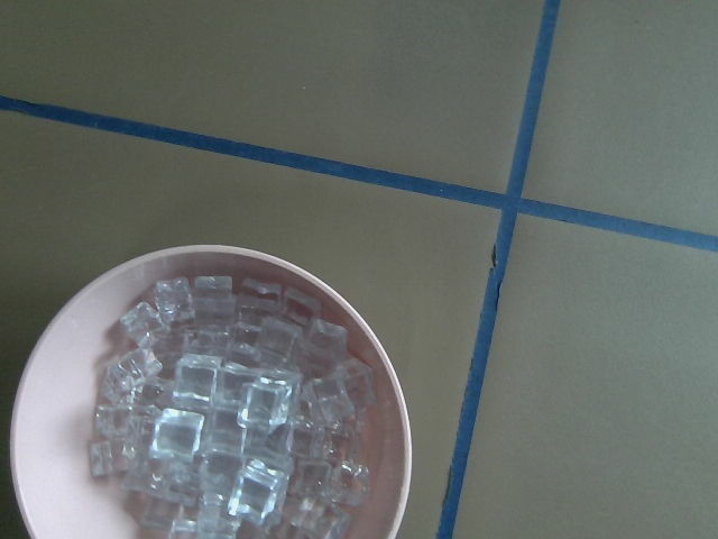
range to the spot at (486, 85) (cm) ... 35.0
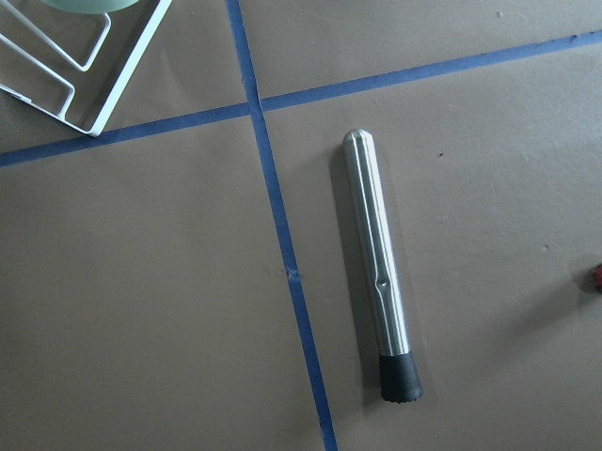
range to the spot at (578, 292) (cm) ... 35.8
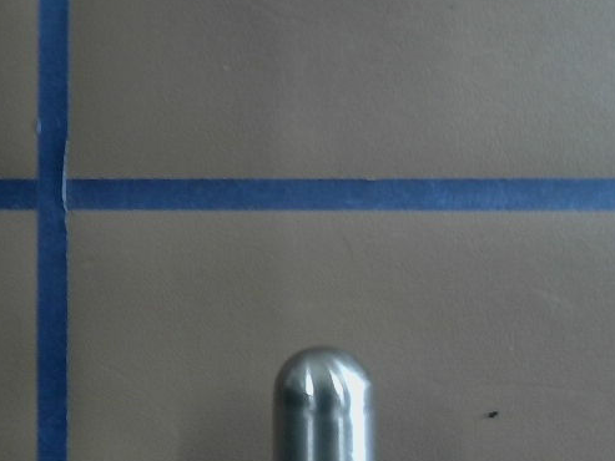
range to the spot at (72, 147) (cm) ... 17.9
